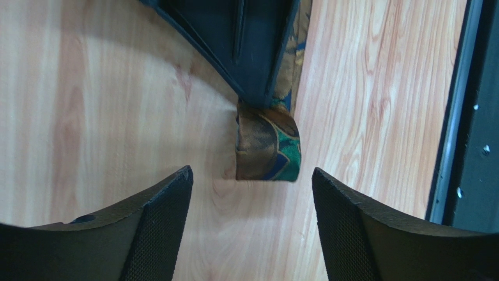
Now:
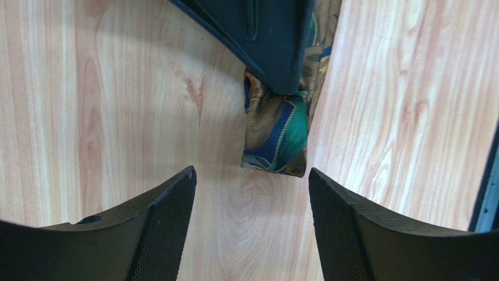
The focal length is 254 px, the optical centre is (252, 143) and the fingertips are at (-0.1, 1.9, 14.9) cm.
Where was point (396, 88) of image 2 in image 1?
[364, 86]
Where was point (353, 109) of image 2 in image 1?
[329, 102]
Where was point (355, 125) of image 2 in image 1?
[330, 117]
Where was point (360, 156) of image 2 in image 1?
[334, 146]
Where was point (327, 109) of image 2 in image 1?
[306, 101]
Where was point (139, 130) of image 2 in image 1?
[122, 121]
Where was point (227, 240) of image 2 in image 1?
[207, 243]
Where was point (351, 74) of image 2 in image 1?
[326, 70]
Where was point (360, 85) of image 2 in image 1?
[335, 81]
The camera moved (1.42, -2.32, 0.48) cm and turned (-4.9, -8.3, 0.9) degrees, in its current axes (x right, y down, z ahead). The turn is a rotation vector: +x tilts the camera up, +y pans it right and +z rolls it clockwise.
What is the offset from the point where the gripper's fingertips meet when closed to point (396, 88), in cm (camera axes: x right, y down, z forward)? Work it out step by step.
In image 1: (364, 86)
Lens distortion: small
Without the rotation = (364, 86) rotated by (4.9, 8.3, -0.9) degrees = (414, 55)
Parallax in y = 55 - 88 = -33 px
Pixels from centre = 55 - 143 = -88 px
Depth = (focal length × move down - pixels from centre × move ahead) / parallax = (254 × (-2.32) - (-88) × 0.48) / (-33) = (-589.28 - (-42.24)) / (-33) = -547.04 / (-33) = 16.6 cm
Right of the camera = (x - centre x) × depth / focal length = (396 - 252) × 16.6 / 254 = 9.4 cm
Down from the camera = (y - centre y) × depth / focal length = (88 - 143) × 16.6 / 254 = -3.6 cm
From the fingertips = (right, down, depth) - fingertips = (9.4, -3.6, 16.6) - (-0.1, 1.9, 14.9) = (9.5, -5.5, 1.7) cm
Is that point where the fingertips would close? no
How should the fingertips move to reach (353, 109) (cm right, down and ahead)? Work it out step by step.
In image 1: (329, 102)
Lens distortion: small
Without the rotation = (329, 102) rotated by (4.9, 8.3, -0.9) degrees = (372, 75)
Parallax in y = 75 - 109 = -34 px
Pixels from centre = 75 - 143 = -68 px
Depth = (focal length × move down - pixels from centre × move ahead) / parallax = (254 × (-2.32) - (-68) × 0.48) / (-34) = (-589.28 - (-32.64)) / (-34) = -556.64 / (-34) = 16.4 cm
Right of the camera = (x - centre x) × depth / focal length = (353 - 252) × 16.4 / 254 = 6.5 cm
Down from the camera = (y - centre y) × depth / focal length = (109 - 143) × 16.4 / 254 = -2.2 cm
From the fingertips = (right, down, depth) - fingertips = (6.5, -2.2, 16.4) - (-0.1, 1.9, 14.9) = (6.6, -4.1, 1.5) cm
Is that point where the fingertips would close? no
